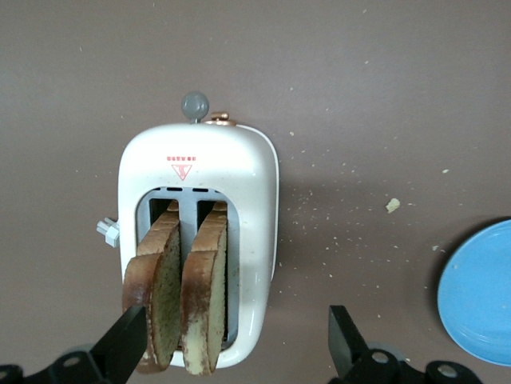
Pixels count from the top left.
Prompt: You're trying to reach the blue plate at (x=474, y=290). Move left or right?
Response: right

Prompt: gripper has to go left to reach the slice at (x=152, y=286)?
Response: Yes

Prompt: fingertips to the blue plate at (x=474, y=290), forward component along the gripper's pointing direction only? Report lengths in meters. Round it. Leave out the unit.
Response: 0.23

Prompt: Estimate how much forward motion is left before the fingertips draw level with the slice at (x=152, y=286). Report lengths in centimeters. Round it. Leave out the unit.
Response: 4

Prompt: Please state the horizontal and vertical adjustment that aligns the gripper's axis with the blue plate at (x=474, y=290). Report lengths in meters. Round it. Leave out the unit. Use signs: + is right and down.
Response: 0.29, 0.08

